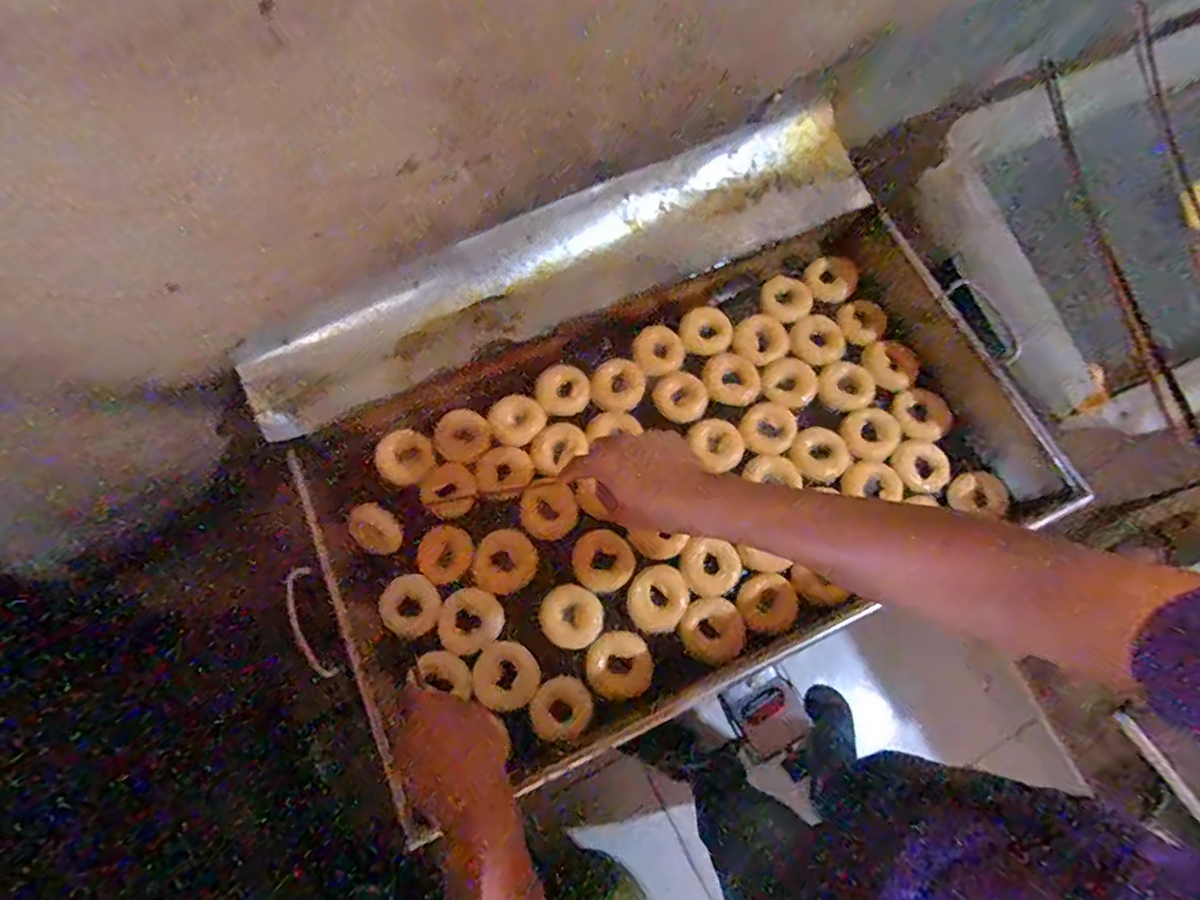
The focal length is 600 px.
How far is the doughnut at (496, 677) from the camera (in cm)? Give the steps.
Edges: (506, 641), (506, 713)
Physical span ≈ 8.7 cm
Apparent span = 713 − 641 = 72 px
Distance from the camera = focal length × physical span ÷ apparent span = 600 × 8.7 ÷ 72 = 72.5 cm
